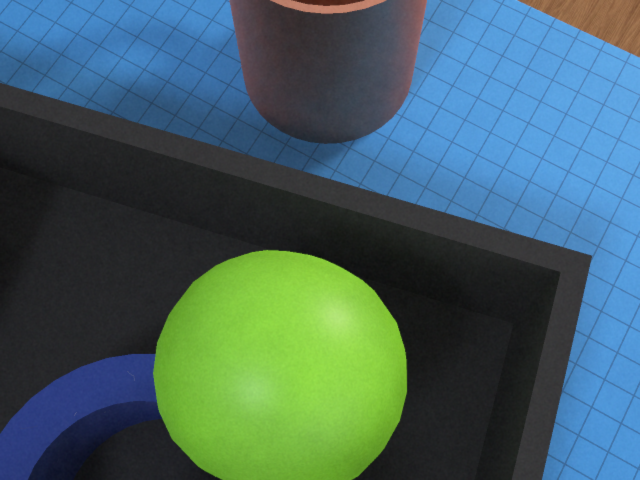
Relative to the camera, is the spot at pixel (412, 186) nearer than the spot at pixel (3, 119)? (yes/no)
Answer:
No.
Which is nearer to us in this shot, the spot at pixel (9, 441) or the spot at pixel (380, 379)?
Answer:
The spot at pixel (380, 379).
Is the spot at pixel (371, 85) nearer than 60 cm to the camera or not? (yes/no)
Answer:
Yes.
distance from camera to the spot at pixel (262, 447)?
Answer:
21.4 cm.
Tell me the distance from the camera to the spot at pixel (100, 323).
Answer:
33.9 cm.
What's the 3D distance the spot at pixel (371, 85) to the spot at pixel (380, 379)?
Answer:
14.4 cm.
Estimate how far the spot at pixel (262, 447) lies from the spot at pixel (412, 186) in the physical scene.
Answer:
17.5 cm.
